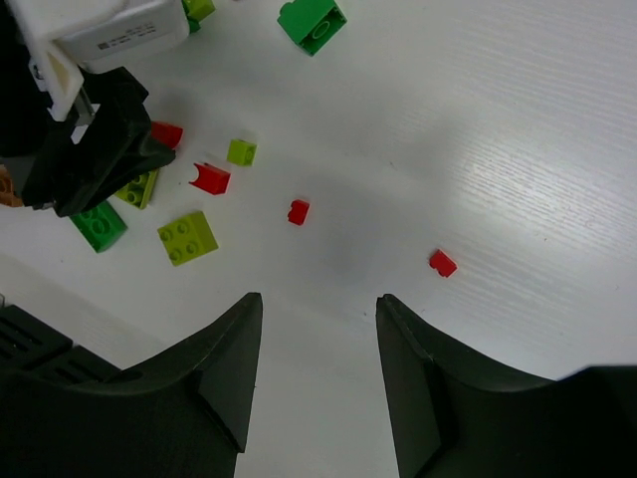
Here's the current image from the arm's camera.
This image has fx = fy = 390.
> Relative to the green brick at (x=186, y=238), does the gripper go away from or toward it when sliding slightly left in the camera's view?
toward
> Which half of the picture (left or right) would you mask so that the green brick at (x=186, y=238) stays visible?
right
